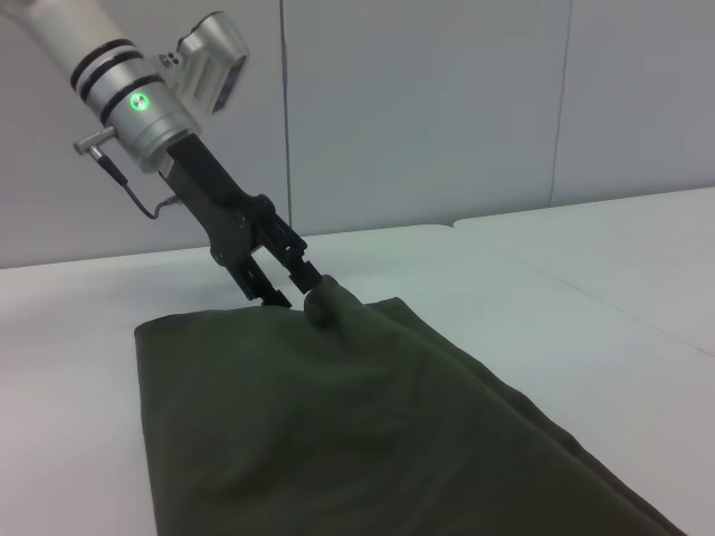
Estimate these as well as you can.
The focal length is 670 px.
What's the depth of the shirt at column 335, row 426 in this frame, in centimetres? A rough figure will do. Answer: Somewhere near 42cm.
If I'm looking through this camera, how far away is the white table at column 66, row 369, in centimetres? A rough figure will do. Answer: Approximately 51cm.
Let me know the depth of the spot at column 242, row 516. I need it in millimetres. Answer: I'd estimate 340mm.
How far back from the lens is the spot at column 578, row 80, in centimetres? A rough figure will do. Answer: Roughly 92cm from the viewpoint.
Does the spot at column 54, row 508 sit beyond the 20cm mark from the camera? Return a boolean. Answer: True
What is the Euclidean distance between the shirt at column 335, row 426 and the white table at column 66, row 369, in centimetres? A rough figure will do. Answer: Around 23cm.
